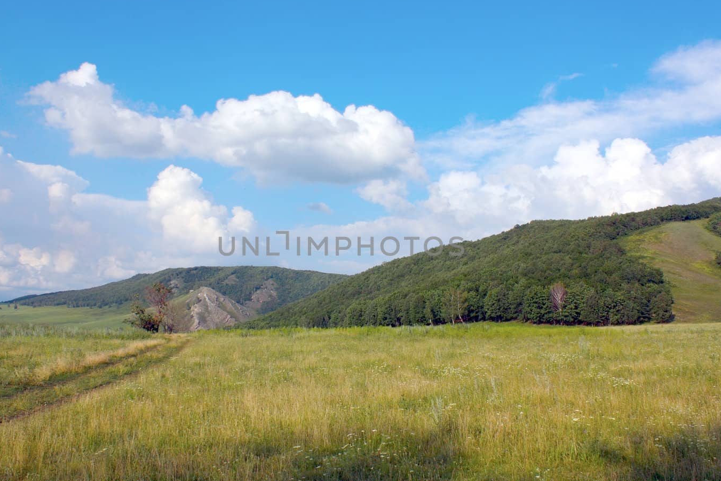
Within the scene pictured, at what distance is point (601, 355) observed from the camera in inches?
662

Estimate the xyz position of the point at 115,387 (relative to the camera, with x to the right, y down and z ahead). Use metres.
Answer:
(-7.11, 4.28, 12.03)

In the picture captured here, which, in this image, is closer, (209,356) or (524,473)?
(524,473)

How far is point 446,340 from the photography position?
29722mm

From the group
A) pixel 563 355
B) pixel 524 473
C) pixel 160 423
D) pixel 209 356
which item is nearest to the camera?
pixel 524 473

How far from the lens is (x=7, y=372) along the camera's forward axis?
13.5 metres

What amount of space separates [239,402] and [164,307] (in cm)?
4715

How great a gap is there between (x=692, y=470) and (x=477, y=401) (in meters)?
4.20

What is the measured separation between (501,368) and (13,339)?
87.4 feet

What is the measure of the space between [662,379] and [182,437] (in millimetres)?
10809

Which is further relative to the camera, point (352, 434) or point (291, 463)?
point (352, 434)

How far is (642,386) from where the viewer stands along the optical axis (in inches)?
381

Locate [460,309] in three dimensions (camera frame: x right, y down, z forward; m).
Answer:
(18.24, 12.98, 80.16)

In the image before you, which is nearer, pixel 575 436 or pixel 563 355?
pixel 575 436

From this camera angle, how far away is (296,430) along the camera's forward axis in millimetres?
7123

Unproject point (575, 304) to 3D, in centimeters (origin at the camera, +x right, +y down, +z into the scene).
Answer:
(3534, 1065, 7273)

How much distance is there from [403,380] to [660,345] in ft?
46.3

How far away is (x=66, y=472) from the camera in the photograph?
5396 mm

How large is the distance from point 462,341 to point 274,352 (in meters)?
12.5

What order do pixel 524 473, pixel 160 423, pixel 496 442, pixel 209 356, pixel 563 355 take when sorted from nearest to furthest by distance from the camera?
pixel 524 473 < pixel 496 442 < pixel 160 423 < pixel 563 355 < pixel 209 356

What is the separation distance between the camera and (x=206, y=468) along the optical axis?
5.51 meters

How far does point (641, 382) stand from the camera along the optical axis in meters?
10.2

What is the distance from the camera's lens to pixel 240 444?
648cm
